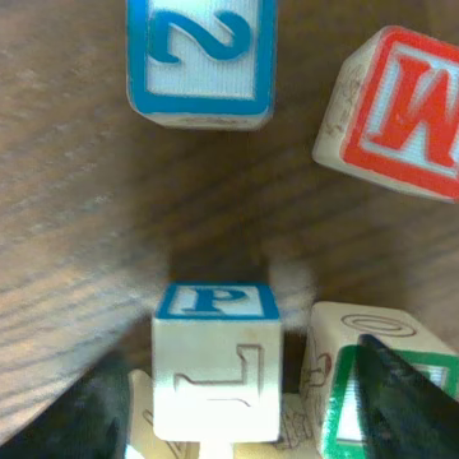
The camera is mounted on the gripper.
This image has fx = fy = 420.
Gripper fingertips to the cube at pixel (216, 320), straight line: at most 0.03 m?
(A) Yes
(B) No
(A)
Horizontally in the photo, is the path from the cube at pixel (216, 320) to the block at pixel (420, 96) to the right or to the left?
(A) left
(B) right
(B)
Assuming the block at pixel (420, 96) stays put, should the cube at pixel (216, 320) be carried down or up in the picture to reach it?
(A) down
(B) up
(B)
